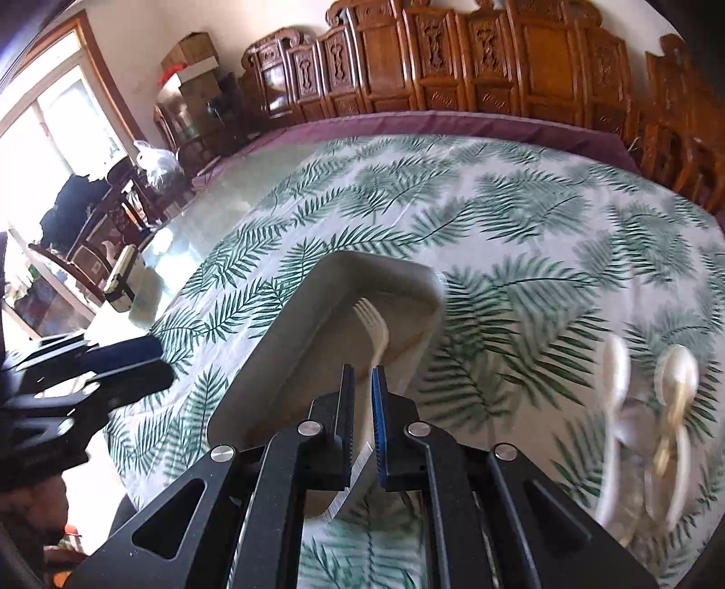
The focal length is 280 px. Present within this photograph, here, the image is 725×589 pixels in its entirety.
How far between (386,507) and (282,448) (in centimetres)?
14.7

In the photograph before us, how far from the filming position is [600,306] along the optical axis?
0.651 ft

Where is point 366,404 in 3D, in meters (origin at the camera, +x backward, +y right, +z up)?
(-0.211, 0.005, -0.078)

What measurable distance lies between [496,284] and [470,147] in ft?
1.089

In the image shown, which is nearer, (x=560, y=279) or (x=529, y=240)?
(x=560, y=279)

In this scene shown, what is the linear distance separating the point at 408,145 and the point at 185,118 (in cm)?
169.7

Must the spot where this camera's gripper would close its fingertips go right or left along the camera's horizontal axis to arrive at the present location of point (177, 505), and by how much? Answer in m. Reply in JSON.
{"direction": "left", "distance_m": 0.047}

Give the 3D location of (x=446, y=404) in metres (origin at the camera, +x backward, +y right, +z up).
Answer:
(-0.200, 0.066, -0.076)

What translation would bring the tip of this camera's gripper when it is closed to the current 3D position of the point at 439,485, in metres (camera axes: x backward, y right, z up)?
(0.072, 0.019, -0.008)

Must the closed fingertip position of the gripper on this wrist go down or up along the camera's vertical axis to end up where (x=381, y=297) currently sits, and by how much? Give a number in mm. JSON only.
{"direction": "up", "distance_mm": 44}

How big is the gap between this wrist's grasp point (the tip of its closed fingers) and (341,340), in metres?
0.130

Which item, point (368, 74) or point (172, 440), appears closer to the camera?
point (172, 440)

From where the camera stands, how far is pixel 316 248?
0.355 m

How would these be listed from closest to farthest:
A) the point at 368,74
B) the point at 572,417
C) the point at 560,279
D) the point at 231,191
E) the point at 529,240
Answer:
the point at 572,417 → the point at 560,279 → the point at 529,240 → the point at 231,191 → the point at 368,74

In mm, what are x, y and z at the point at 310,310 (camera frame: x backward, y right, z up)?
(-253, -46, -4)

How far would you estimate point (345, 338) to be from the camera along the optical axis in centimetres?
25.8

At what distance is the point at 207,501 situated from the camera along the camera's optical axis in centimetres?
4.9

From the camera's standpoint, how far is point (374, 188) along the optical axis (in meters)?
0.410

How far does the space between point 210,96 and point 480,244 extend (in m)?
1.972

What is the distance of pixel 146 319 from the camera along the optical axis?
0.394m

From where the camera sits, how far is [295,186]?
498 mm

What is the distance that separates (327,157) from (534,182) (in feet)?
1.373

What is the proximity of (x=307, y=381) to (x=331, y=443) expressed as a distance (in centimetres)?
17.3

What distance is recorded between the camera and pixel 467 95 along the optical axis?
0.820 metres

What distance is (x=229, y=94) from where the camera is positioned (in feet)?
4.364

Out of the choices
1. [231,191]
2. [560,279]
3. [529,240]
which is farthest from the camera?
[231,191]
